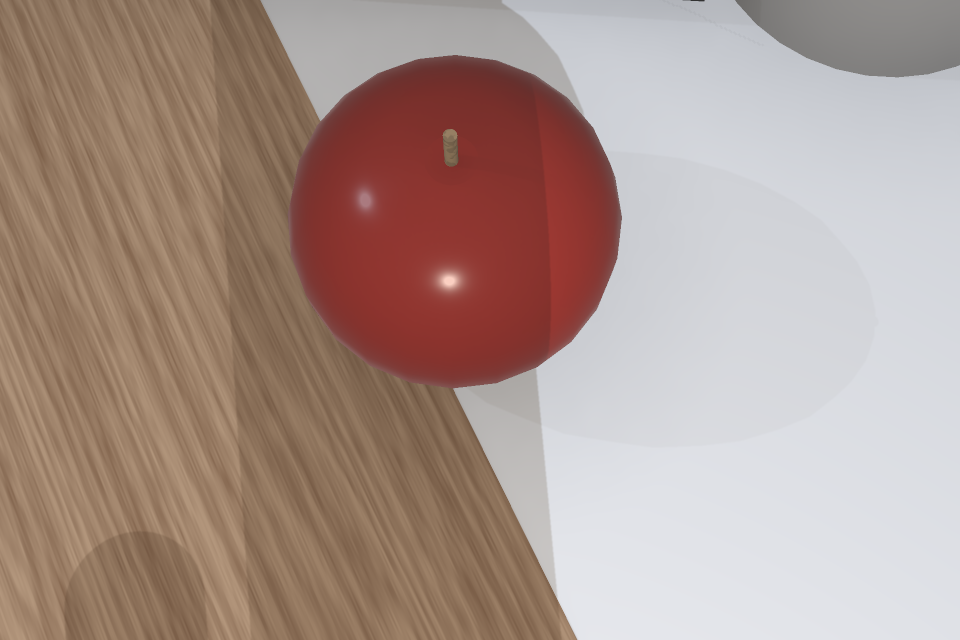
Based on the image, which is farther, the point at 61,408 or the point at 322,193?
the point at 61,408

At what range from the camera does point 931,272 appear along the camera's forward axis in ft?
0.85

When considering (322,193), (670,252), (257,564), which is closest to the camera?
(322,193)

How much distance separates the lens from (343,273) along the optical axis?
8.06 inches

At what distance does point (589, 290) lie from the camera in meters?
0.21

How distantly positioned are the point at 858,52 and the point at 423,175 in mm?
127

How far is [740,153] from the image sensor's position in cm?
26.8

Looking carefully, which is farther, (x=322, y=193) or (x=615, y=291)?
(x=615, y=291)

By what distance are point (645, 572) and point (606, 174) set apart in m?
0.09

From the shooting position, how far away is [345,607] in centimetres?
23.8

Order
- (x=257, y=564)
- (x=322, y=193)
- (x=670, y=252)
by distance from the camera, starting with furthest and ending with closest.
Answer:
1. (x=670, y=252)
2. (x=257, y=564)
3. (x=322, y=193)

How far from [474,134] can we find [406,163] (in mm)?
14

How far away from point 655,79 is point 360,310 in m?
0.11

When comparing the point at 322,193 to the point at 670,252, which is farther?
the point at 670,252

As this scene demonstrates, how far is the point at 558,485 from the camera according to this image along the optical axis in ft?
0.81

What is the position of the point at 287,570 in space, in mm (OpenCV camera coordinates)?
(-42, 55, 241)

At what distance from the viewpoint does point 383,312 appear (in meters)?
0.20

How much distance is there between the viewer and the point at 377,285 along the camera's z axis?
202 mm

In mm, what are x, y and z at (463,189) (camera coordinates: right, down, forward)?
(-3, -23, 198)

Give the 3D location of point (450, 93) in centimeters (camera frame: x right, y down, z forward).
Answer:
(-0.5, -4.2, 20.5)

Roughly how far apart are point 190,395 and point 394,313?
2.83 inches

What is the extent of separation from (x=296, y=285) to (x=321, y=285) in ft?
0.16

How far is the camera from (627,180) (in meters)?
0.27
